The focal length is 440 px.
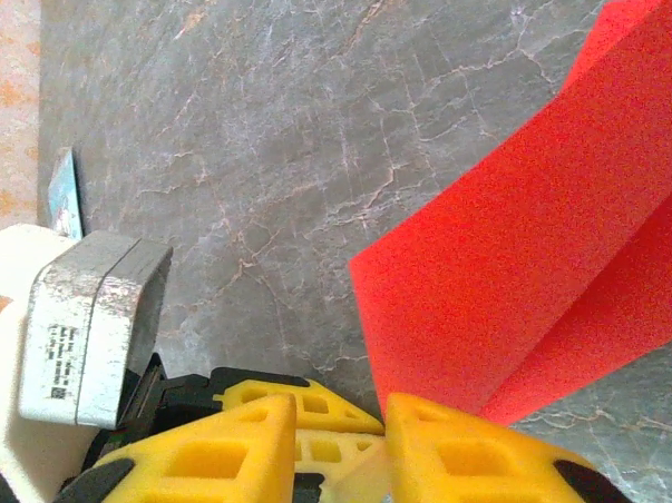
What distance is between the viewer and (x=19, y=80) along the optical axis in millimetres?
567

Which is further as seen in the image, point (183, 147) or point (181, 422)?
point (183, 147)

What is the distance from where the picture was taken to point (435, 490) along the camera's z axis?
0.057 meters

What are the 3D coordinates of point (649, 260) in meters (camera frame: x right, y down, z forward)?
(0.077, 0.002, 0.106)

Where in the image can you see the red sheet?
(537,266)

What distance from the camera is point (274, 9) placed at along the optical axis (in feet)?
0.710

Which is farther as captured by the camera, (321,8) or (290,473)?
(321,8)

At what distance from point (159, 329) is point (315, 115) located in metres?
0.193

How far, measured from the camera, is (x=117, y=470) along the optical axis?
0.062 metres

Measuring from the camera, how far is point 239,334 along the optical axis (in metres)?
0.236

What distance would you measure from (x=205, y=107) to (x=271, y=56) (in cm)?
6.4

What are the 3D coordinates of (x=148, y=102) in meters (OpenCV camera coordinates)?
(-0.136, -0.108, 0.316)

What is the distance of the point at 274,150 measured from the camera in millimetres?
215

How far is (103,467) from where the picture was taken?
0.062 m

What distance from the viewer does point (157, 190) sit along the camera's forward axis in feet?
1.001

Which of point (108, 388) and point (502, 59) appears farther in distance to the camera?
point (502, 59)

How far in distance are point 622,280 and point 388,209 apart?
0.270 feet

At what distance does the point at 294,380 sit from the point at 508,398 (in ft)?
0.276
